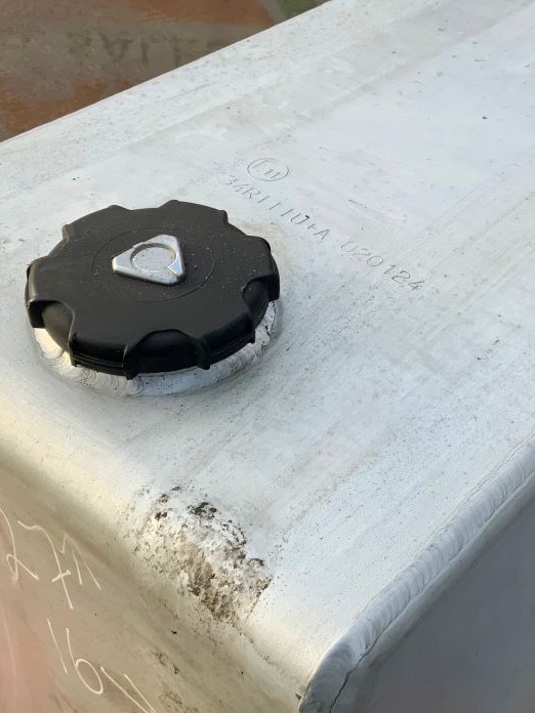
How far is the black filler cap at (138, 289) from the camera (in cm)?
42.0
